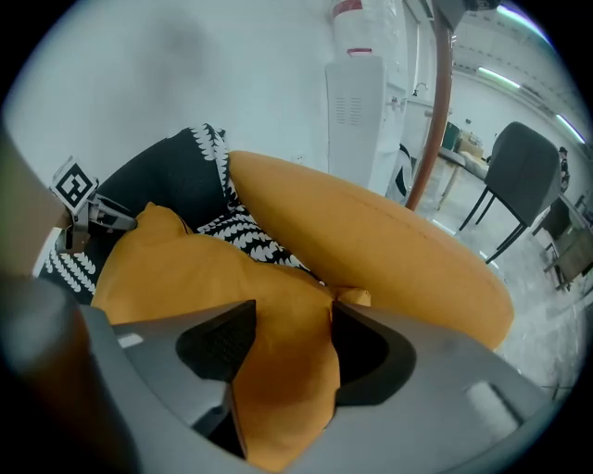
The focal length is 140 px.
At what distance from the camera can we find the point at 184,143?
27.0 cm

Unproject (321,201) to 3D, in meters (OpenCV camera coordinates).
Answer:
(0.030, -0.038, 0.151)

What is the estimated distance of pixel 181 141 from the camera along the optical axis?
0.26 meters

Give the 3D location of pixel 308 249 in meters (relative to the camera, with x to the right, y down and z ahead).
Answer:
(0.017, 0.018, 0.181)

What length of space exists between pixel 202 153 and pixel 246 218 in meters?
0.22

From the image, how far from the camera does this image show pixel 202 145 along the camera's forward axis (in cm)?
29.6

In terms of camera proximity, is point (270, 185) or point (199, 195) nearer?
point (270, 185)

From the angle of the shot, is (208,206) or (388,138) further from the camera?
(388,138)

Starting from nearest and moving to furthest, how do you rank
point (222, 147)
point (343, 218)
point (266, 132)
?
point (343, 218) < point (222, 147) < point (266, 132)

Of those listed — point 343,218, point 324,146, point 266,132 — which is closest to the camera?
point 343,218

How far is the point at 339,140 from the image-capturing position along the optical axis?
1.942ft

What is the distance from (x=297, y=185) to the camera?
18.2 centimetres

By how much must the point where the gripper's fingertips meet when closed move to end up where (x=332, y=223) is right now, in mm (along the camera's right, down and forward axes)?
(44, -65, 30)

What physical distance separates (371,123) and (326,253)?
0.61 meters

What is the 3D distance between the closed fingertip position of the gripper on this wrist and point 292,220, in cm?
10.2

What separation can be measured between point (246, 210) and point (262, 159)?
171mm

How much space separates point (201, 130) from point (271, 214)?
0.33 metres

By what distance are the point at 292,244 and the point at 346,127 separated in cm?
63.2

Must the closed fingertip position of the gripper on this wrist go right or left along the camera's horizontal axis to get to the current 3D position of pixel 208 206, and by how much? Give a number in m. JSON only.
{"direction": "left", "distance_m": 0.239}

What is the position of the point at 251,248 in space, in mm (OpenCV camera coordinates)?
(-91, 27, 285)

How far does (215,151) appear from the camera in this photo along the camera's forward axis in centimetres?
31.4

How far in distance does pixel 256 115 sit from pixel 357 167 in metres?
0.49

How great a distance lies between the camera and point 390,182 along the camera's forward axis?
30.86 inches

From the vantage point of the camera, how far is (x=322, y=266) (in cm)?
16.8

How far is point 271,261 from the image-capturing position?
25.8cm
